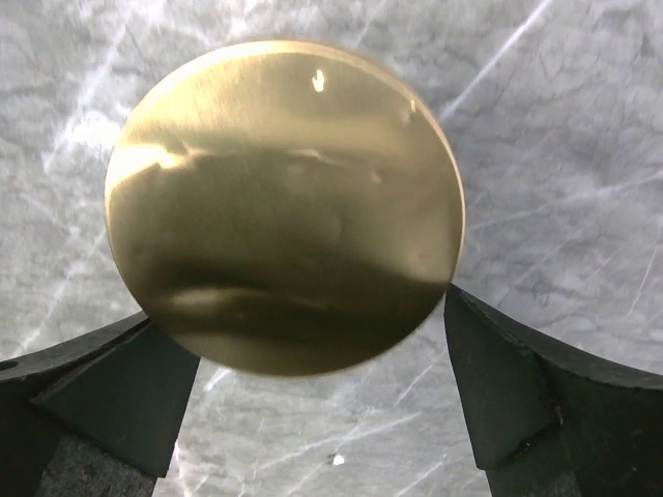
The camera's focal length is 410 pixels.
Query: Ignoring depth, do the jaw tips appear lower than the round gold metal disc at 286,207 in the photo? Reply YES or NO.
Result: YES
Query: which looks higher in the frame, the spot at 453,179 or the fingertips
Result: the spot at 453,179
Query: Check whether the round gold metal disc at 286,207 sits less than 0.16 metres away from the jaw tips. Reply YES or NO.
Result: YES
